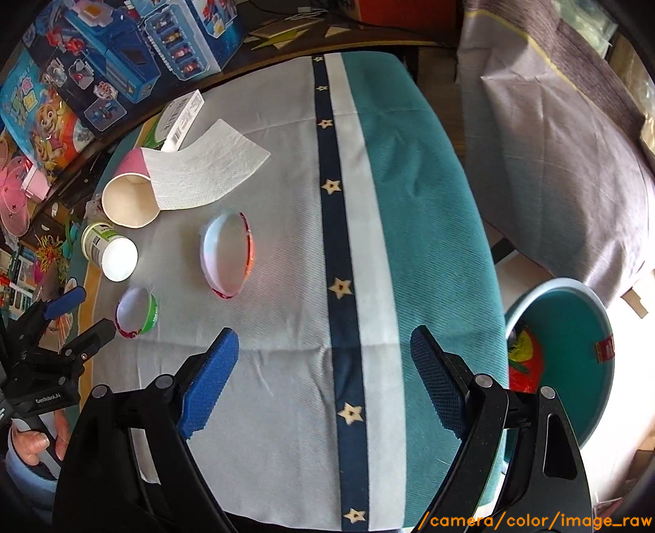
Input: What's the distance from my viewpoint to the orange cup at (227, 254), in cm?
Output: 19.5
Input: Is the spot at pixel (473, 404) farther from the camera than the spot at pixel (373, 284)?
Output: No
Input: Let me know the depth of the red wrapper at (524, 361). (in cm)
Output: 23.7
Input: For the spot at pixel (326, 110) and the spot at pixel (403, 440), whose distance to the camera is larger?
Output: spot at pixel (326, 110)
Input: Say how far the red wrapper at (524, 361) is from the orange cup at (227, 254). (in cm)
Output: 37.4
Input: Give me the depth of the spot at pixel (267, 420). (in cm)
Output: 15.3
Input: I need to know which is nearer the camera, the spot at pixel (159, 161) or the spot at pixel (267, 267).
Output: spot at pixel (267, 267)
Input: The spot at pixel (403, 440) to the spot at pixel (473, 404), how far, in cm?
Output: 10.1
